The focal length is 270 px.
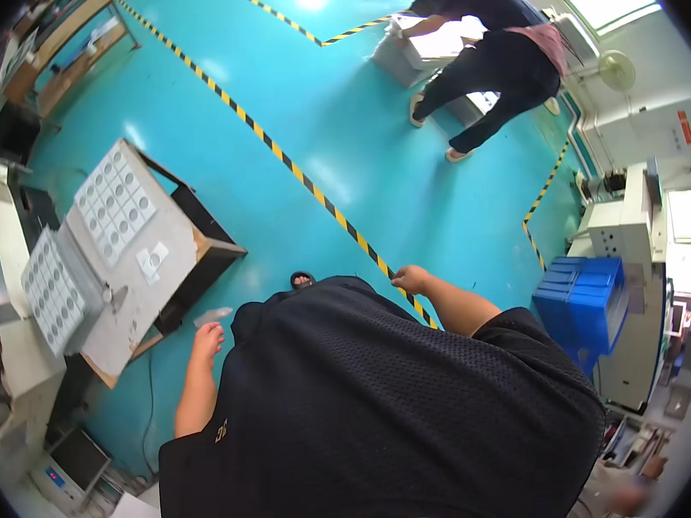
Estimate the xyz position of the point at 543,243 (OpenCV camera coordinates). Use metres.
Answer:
(1.525, -0.119, 1.642)

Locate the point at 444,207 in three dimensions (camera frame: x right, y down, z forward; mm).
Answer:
(577, -302, 1460)

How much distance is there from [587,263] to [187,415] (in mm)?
2220

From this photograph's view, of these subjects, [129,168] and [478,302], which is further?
[129,168]

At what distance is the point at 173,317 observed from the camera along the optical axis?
3.442 feet

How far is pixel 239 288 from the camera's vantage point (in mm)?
1263

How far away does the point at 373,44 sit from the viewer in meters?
1.41

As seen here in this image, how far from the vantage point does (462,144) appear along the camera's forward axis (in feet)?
4.40

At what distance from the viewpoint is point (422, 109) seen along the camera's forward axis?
1.31 metres

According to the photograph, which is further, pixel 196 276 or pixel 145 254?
pixel 196 276

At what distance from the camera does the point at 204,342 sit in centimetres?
49.8

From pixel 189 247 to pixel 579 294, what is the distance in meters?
2.06

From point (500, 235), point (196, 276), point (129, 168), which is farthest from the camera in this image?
point (500, 235)

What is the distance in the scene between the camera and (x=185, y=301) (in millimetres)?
1069

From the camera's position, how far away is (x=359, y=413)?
0.609 ft

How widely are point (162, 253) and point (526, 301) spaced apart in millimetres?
2092

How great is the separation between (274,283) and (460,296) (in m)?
1.01

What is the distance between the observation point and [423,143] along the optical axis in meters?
1.45

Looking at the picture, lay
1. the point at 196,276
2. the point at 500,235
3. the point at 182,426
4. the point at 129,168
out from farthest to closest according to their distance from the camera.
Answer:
the point at 500,235 → the point at 196,276 → the point at 129,168 → the point at 182,426

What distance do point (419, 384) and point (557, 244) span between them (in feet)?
7.51

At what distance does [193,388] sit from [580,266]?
224.1cm

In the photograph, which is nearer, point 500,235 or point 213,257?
point 213,257

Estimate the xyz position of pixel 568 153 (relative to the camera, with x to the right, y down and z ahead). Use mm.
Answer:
(2261, -1073, 1834)
